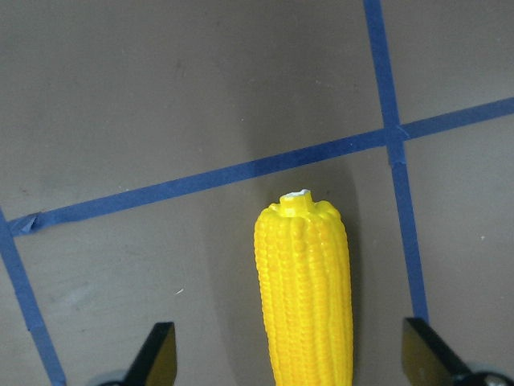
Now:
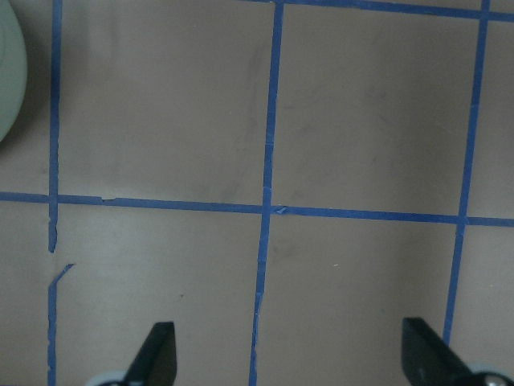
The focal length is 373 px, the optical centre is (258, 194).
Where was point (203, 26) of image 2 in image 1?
out of view
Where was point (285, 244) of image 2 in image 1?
[67, 284]
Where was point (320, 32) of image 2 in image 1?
out of view
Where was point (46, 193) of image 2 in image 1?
out of view
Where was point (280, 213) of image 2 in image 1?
[28, 231]
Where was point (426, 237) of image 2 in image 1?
[334, 189]
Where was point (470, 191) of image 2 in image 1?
[394, 73]
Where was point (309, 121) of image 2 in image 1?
[8, 25]
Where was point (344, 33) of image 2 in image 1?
out of view
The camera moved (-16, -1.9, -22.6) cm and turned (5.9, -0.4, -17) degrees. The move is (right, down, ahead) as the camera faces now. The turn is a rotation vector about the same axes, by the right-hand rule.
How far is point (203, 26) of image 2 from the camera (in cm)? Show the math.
Same point in image 1: out of view, so can't triangulate
Estimated depth ≈ 41.3 cm
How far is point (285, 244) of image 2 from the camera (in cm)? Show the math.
Same point in image 1: (67, 284)
Lens distortion: small
Corrected for the turn = (67, 284) rotated by (-5.9, 0.4, 17) degrees = (42, 263)
Disparity in x = 42 − 285 = -243 px
Pixels from centre = 42 − 258 = -216 px
Depth = (focal length × move right − pixels from centre × move ahead) ÷ disparity = (373 × (-16) − (-216) × (-22.6)) ÷ (-243) = (-5968 − 4881.6) ÷ (-243) = -10849.6 ÷ (-243) = 44.6 cm
